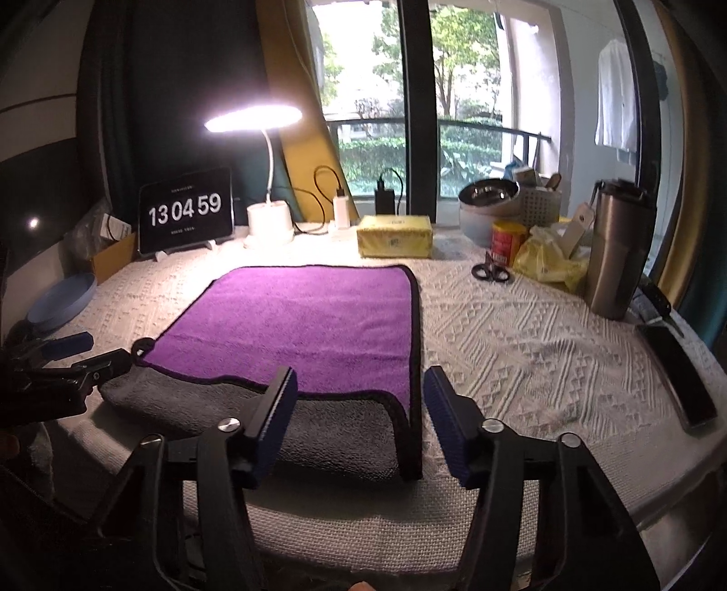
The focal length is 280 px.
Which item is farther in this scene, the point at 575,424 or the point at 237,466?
the point at 575,424

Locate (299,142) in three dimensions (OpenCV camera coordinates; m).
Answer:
(-0.123, -0.315, 0.500)

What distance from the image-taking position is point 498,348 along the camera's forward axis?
245 mm

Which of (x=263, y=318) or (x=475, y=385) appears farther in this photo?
(x=263, y=318)

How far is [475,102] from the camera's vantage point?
75.30 inches

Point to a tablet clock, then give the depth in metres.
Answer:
(186,214), 0.538 metres

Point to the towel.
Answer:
[309,328]

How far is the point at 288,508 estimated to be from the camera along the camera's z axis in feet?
0.425

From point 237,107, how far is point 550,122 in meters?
2.355

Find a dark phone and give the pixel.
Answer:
(682, 378)

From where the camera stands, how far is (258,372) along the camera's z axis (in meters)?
0.233

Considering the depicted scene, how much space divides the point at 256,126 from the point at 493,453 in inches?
20.55

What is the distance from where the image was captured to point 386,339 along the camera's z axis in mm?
267

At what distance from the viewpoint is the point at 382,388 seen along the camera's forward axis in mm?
212

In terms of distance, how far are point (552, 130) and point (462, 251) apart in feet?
7.140

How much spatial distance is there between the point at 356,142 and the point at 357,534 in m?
2.215

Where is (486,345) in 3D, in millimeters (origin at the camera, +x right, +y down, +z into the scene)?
(124, 48, 251)

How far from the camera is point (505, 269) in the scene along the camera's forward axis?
38.1cm

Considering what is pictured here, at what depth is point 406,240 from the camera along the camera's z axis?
0.432m

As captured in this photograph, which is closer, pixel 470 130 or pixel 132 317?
pixel 132 317
